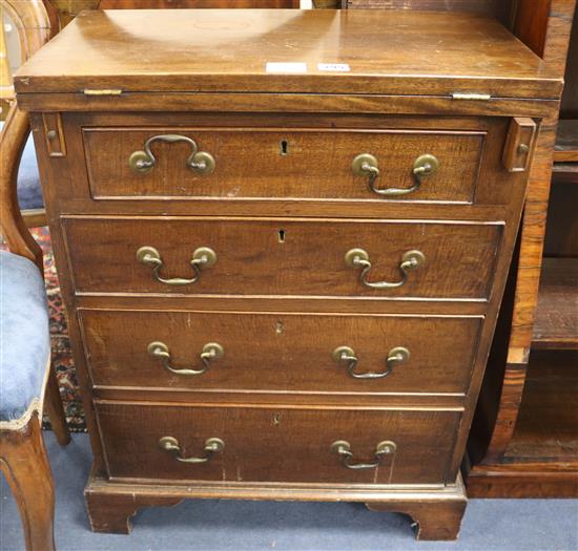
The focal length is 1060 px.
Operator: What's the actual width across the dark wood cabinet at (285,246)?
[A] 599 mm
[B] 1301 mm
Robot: A
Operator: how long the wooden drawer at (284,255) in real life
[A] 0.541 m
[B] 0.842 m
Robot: A
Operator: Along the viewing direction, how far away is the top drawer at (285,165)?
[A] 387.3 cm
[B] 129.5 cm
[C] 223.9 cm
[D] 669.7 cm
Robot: B
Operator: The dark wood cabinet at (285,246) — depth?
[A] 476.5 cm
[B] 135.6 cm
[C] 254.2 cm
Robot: B
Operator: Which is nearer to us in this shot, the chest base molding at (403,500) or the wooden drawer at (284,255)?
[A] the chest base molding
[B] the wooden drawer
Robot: B
